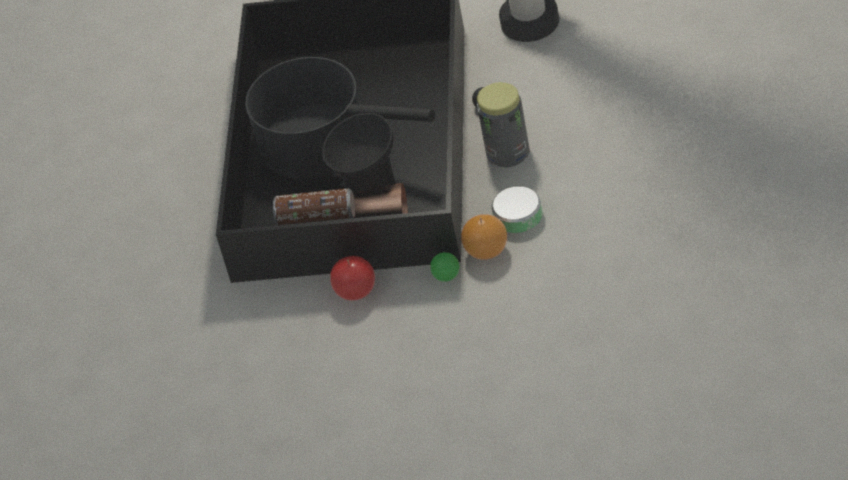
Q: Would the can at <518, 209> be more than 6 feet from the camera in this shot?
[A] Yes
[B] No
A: A
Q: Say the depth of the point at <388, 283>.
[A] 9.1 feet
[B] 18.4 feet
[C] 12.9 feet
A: C
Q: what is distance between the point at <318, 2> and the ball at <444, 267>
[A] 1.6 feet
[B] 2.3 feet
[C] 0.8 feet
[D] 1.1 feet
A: B
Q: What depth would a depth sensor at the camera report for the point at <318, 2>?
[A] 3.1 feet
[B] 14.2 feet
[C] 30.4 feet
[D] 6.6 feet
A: B
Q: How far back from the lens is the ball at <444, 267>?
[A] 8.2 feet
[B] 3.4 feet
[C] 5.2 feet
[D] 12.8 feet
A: D
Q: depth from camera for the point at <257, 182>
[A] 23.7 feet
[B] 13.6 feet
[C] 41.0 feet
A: B
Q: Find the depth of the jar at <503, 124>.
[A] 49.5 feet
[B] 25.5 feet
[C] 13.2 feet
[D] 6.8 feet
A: C
